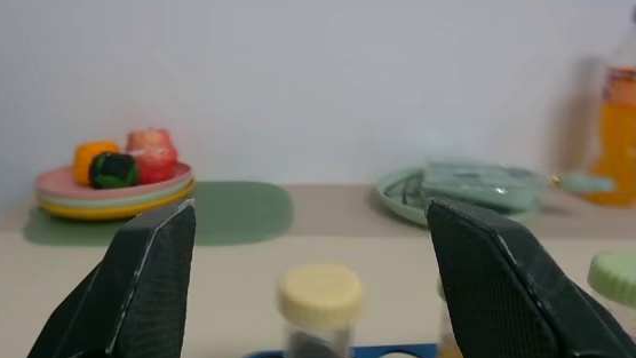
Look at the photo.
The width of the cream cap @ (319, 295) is 3.5 centimetres.
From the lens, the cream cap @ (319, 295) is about 18.2 centimetres away.
